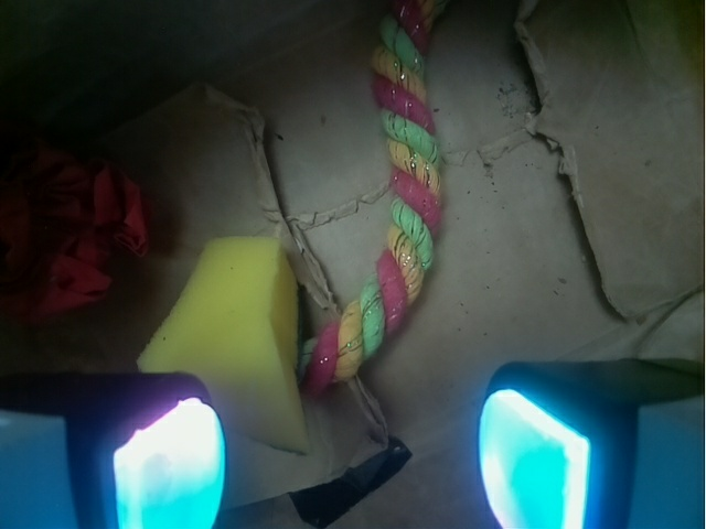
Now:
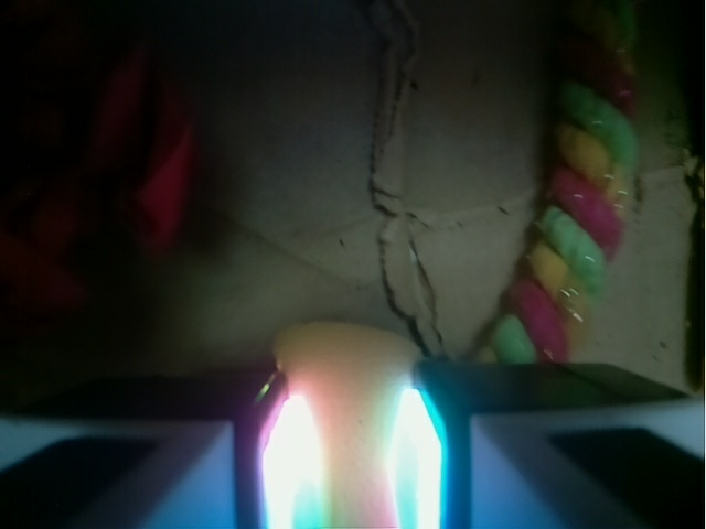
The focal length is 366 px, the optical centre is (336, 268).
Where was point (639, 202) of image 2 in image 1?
[488, 168]
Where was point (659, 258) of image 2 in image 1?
[527, 207]
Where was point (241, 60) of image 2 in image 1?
[169, 153]
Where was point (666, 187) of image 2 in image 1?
[517, 149]
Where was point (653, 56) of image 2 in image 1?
[475, 52]
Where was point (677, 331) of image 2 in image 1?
[570, 264]
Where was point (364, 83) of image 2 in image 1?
[244, 146]
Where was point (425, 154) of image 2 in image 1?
[298, 178]
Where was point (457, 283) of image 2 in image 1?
[342, 259]
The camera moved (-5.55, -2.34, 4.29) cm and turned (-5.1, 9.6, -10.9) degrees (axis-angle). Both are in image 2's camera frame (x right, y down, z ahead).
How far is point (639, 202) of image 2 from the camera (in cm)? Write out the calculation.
In image 1: (488, 168)
Lens distortion: too large to triangulate
Depth ≈ 11.7 cm
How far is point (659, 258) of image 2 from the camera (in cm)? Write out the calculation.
In image 1: (527, 207)
Lens distortion: too large to triangulate
Depth ≈ 12.2 cm
